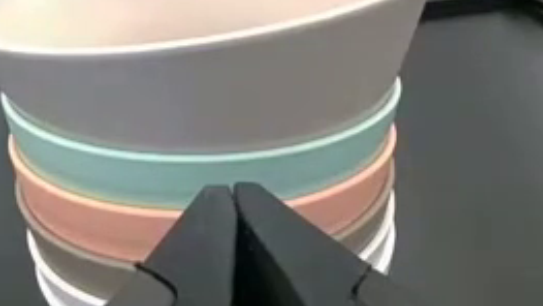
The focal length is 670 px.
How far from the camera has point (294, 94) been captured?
196mm

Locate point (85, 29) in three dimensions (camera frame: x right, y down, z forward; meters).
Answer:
(-0.084, -0.055, 0.289)

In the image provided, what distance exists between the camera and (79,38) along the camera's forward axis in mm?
286

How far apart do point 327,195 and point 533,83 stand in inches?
16.65

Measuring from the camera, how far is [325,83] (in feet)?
0.657

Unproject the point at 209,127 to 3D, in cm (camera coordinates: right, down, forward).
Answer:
(-1.9, -0.8, 19.4)

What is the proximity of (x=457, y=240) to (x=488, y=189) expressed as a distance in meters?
0.062

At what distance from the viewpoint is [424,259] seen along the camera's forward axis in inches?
15.52

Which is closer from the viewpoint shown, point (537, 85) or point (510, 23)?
point (537, 85)

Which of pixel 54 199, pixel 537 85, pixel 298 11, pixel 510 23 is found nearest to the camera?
pixel 54 199

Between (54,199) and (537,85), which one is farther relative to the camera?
(537,85)

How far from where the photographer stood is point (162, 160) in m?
0.199

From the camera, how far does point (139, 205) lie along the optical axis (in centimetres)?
20.8

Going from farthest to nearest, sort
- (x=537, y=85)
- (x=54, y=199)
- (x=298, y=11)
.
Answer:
(x=537, y=85), (x=298, y=11), (x=54, y=199)

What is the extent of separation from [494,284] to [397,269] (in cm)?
4.8

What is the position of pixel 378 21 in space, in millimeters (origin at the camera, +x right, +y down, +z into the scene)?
(30, -38, 198)

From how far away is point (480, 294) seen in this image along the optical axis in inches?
14.46

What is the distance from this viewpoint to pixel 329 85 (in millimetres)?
201

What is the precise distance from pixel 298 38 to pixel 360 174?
2.55 inches

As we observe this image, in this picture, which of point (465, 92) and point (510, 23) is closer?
point (465, 92)

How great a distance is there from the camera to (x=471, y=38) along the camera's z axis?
2.288 feet

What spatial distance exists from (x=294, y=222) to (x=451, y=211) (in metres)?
0.359

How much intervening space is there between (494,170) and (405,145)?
0.065 m
